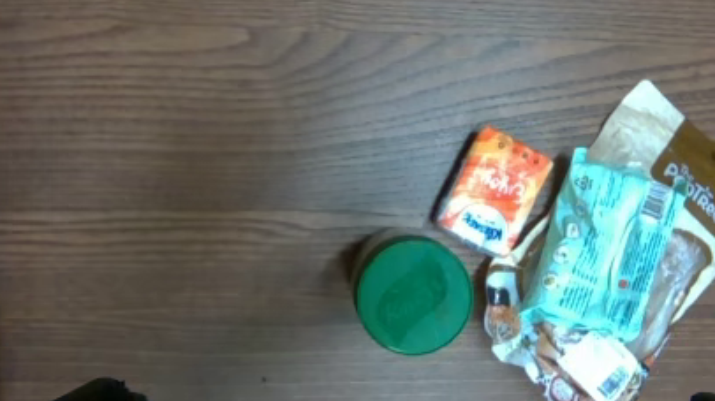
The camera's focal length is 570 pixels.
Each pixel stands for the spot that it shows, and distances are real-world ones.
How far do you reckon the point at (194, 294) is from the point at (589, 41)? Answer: Approximately 32.8 centimeters.
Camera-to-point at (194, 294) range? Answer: Approximately 39.4 centimeters.
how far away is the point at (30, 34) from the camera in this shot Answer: Approximately 38.7 centimeters.
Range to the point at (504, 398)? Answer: Approximately 40.4 centimeters.
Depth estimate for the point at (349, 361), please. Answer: Approximately 39.9 centimeters.
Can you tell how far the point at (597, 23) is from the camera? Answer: Approximately 40.0 centimeters.
